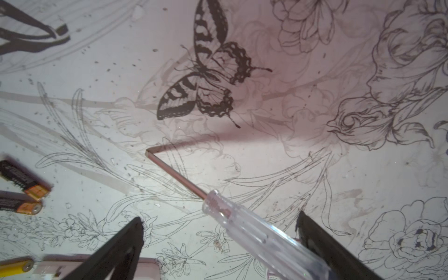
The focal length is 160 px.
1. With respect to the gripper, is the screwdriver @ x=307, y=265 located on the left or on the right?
right
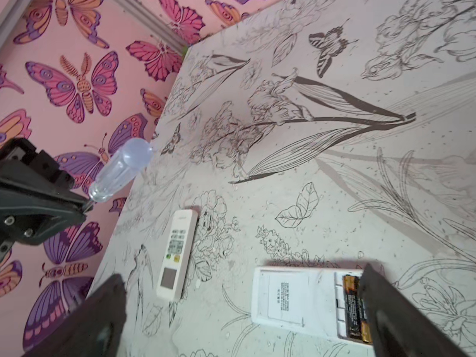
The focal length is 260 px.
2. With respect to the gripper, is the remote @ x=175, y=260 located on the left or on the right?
left
